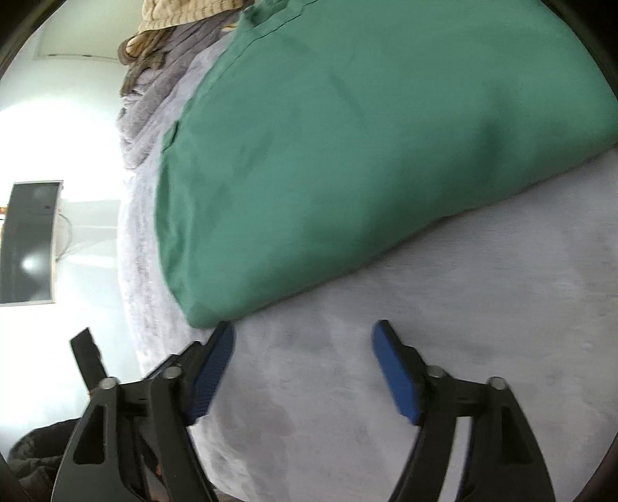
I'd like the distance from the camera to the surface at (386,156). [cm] The surface at (386,156) sits about 8.7 cm away.
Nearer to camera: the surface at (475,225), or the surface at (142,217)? That's the surface at (475,225).
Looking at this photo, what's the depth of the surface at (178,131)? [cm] Roughly 25.2 cm.
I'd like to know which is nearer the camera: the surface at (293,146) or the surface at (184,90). Pretty sure it's the surface at (293,146).
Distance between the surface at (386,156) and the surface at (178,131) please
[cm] Estimated: 29.4 cm.
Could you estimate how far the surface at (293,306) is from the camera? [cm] Looks like 16.0 cm.
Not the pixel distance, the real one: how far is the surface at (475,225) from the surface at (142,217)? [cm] It's about 53.2 cm.
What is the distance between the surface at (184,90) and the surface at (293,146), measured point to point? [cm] Roughly 40.1 cm in a straight line.
